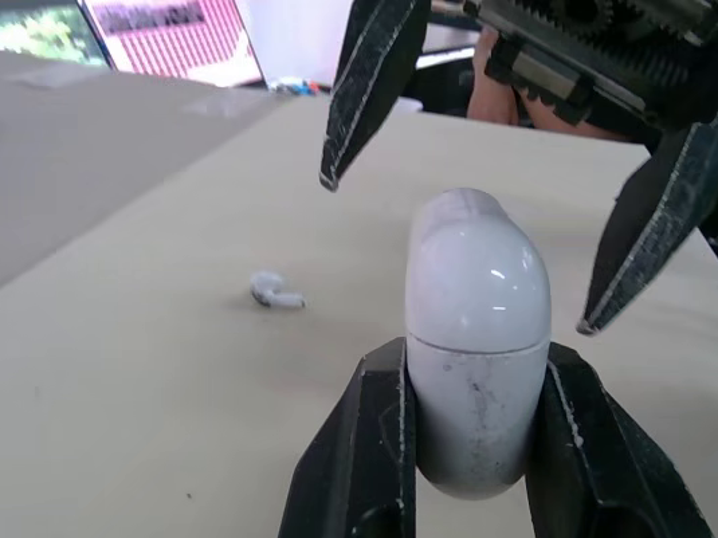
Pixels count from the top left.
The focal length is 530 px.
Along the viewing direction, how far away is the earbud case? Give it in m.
It's roughly 0.07 m from the lens.

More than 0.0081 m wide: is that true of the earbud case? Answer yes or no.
Yes

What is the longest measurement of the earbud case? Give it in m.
Estimated 0.05 m.

